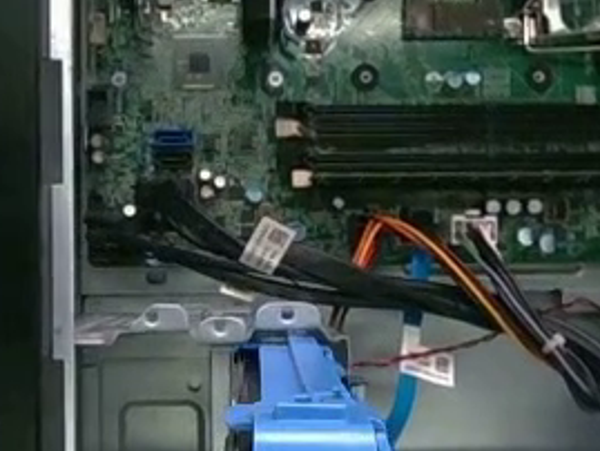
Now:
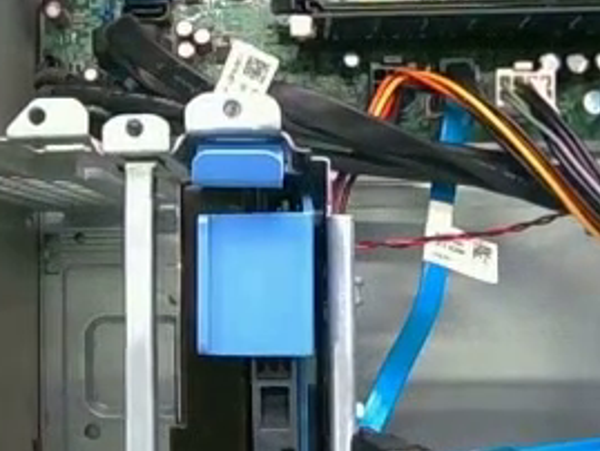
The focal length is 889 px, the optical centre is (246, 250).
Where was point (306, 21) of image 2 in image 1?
[305, 175]
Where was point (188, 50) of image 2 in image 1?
[208, 192]
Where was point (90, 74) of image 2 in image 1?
[128, 210]
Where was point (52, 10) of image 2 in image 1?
[97, 157]
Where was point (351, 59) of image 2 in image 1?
[338, 202]
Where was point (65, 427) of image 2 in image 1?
out of view
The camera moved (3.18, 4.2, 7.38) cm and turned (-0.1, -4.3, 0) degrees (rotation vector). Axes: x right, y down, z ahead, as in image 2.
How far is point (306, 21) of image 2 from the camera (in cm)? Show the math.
Same point in image 1: (305, 175)
Lens distortion: small
Corrected for the turn = (305, 175) rotated by (0.1, 4.3, 0) degrees = (372, 173)
Shift in y = 173 - 21 = 152 px
Pixels from centre = 173 - 250 = -77 px
Depth = (focal length × move down - pixels from centre × move ahead) / shift = (889 × 4.2 - (-77) × 7.38) / 152 = (3733.8 - (-568.26)) / 152 = 4302.06 / 152 = 28.3 cm
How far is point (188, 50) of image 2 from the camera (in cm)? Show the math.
Same point in image 1: (208, 192)
Lens distortion: small
Corrected for the turn = (208, 192) rotated by (0.1, 4.3, 0) degrees = (275, 190)
Shift in y = 190 - 50 = 140 px
Pixels from centre = 190 - 250 = -60 px
Depth = (focal length × move down - pixels from centre × move ahead) / shift = (889 × 4.2 - (-60) × 7.38) / 140 = (3733.8 - (-442.8)) / 140 = 4176.6 / 140 = 29.8 cm
